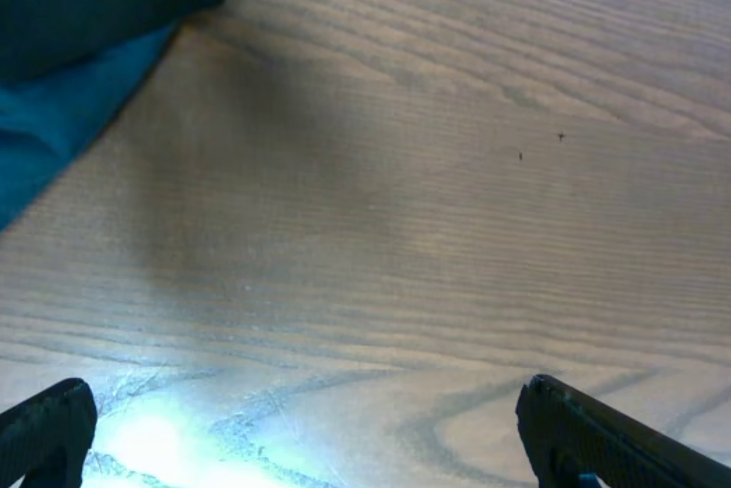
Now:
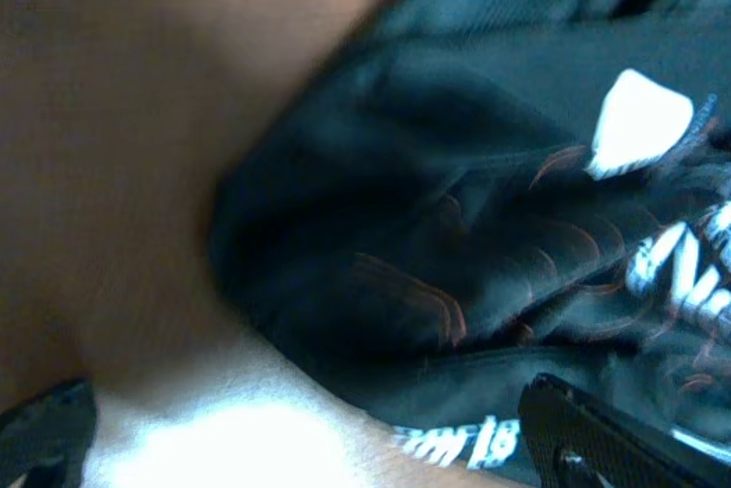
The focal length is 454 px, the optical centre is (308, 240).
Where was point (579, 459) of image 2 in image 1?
on the gripper
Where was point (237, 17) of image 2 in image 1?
[464, 92]
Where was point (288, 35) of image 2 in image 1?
[480, 101]
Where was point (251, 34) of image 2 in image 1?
[467, 98]
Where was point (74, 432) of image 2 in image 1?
on the gripper
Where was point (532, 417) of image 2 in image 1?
on the gripper
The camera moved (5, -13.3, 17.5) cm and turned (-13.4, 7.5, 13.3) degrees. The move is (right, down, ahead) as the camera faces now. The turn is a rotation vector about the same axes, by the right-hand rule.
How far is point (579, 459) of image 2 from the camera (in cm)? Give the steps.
Match in image 1: it moves with the camera, so can't triangulate
Estimated depth: about 7.8 cm
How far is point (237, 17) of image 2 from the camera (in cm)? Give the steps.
Match in image 1: (464, 92)
Lens distortion: small
Without the rotation = (464, 92) rotated by (13.4, -7.5, -13.3) degrees = (361, -59)
Parallax in x = 361 - 237 = 124 px
Pixels from centre = 361 - 308 = 53 px
Depth = (focal length * move right - pixels from centre * move ahead) / parallax = (454 * 5 - 53 * 17.5) / 124 = (2270 - 927.5) / 124 = 1342.5 / 124 = 10.8 cm
